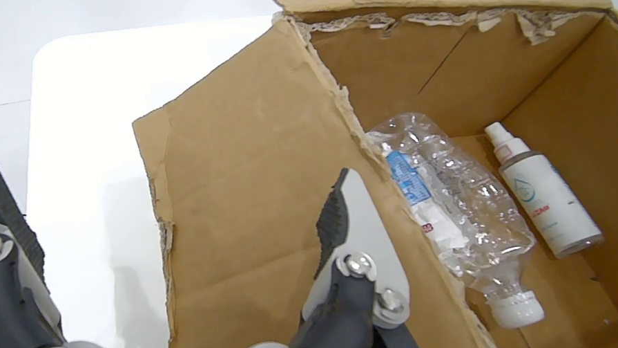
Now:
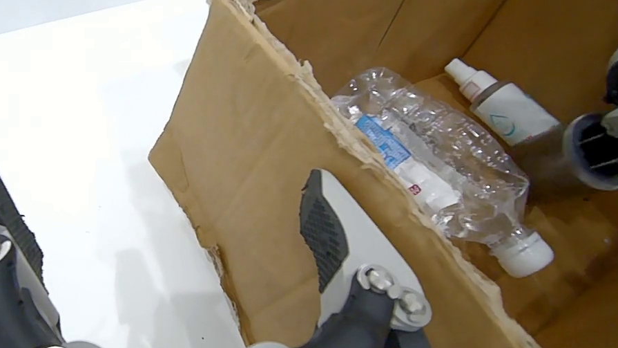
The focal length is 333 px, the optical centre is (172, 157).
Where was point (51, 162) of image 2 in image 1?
[124, 156]
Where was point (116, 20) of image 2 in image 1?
[185, 34]
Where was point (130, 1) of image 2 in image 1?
[170, 15]
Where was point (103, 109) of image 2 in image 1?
hidden
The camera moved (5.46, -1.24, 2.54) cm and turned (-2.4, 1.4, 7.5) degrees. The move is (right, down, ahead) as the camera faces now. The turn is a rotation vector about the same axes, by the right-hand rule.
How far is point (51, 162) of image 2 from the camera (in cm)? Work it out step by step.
Same point in image 1: (124, 156)
Lens distortion: small
With the camera's turn undone = (124, 156) rotated by (2.4, -1.4, -7.5) degrees = (115, 149)
Parallax in x = 115 - 51 = 64 px
Pixels from centre = 115 - 172 = -57 px
Depth = (focal length × move right - pixels from centre × move ahead) / parallax = (333 × 5.46 - (-57) × 2.54) / 64 = (1818.18 - (-144.78)) / 64 = 1962.96 / 64 = 30.7 cm
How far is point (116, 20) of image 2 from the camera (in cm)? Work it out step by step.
Same point in image 1: (185, 34)
Lens distortion: small
With the camera's turn undone = (185, 34) rotated by (2.4, -1.4, -7.5) degrees = (160, 18)
Parallax in x = 160 - 116 = 44 px
Pixels from centre = 160 - 172 = -12 px
Depth = (focal length × move right - pixels from centre × move ahead) / parallax = (333 × 5.46 - (-12) × 2.54) / 44 = (1818.18 - (-30.48)) / 44 = 1848.66 / 44 = 42.0 cm
